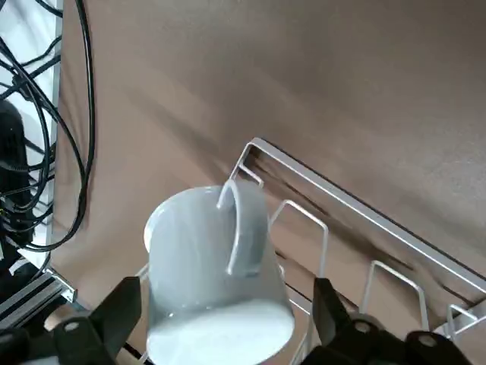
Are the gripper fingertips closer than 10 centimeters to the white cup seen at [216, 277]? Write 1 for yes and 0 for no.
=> 1
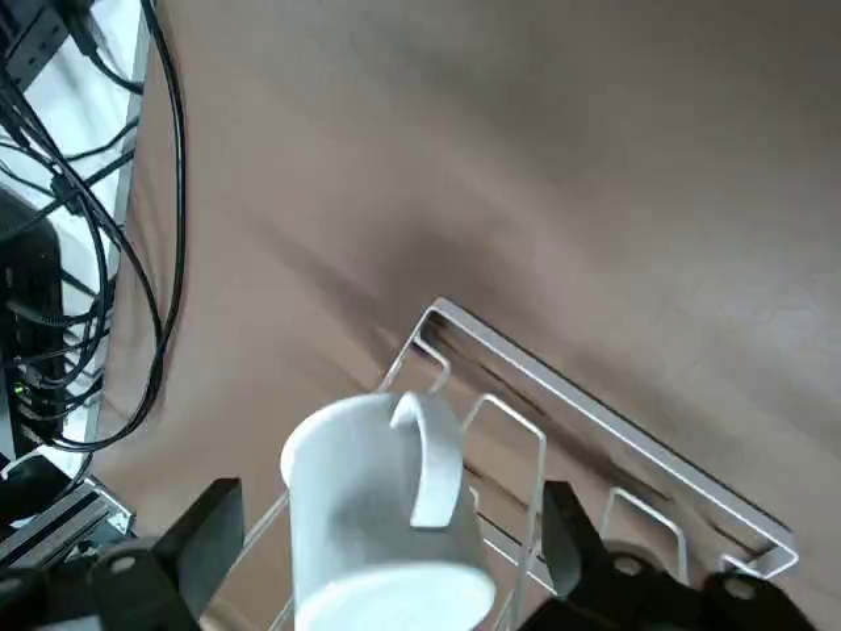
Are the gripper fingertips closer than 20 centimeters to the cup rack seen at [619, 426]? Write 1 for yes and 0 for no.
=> 1
